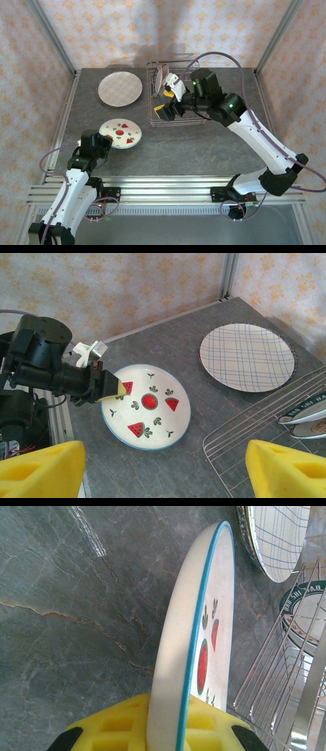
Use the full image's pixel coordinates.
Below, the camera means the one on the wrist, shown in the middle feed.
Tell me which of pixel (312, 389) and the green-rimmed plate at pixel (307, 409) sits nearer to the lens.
The green-rimmed plate at pixel (307, 409).
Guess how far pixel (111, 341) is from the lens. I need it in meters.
0.686 meters.
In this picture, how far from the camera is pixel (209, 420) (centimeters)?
49.1 centimeters.
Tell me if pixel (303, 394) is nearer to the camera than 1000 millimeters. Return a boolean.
True
